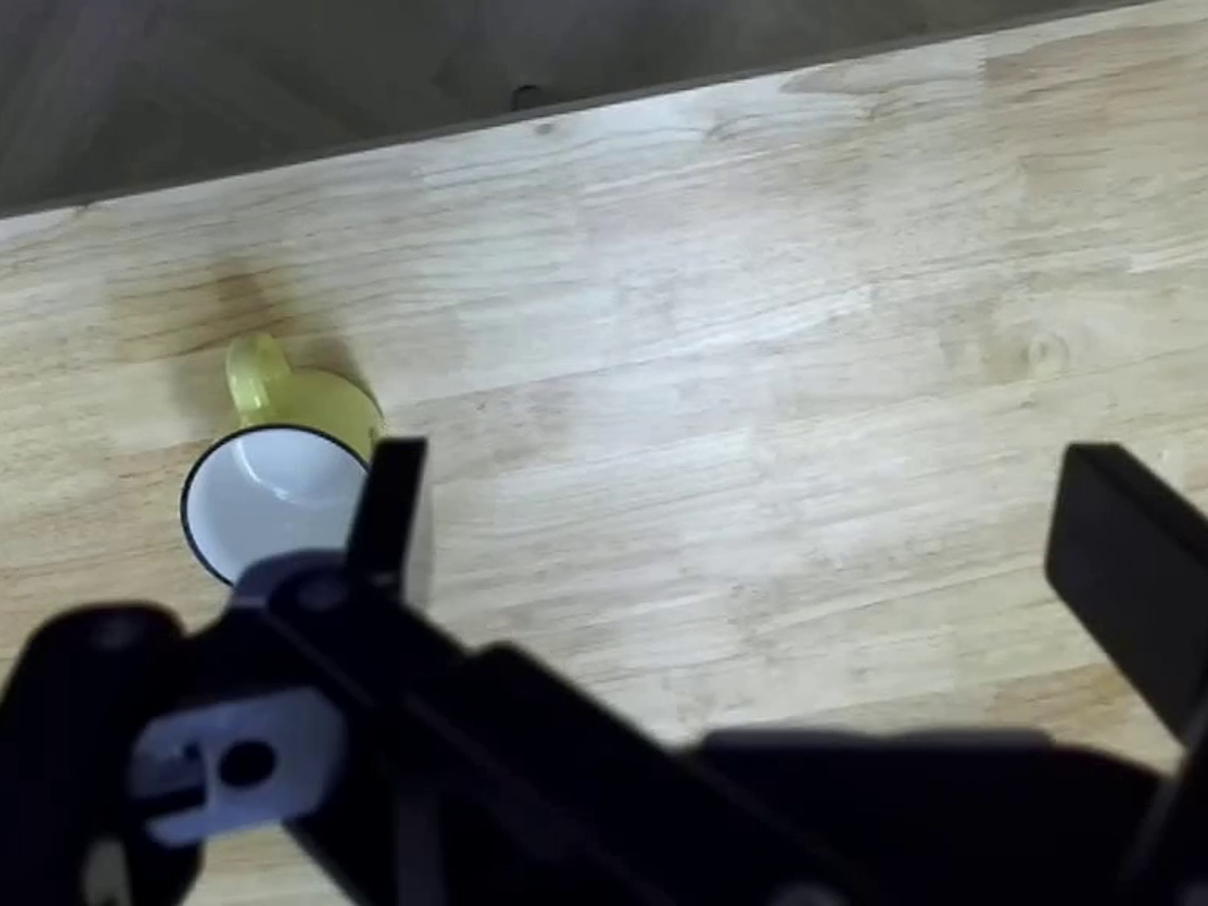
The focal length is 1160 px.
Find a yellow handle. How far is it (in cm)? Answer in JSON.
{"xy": [253, 362], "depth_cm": 54.2}
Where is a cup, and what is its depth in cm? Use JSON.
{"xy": [275, 481], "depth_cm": 62.2}
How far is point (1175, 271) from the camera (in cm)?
61.6
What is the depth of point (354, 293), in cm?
59.9
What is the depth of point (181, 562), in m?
0.652
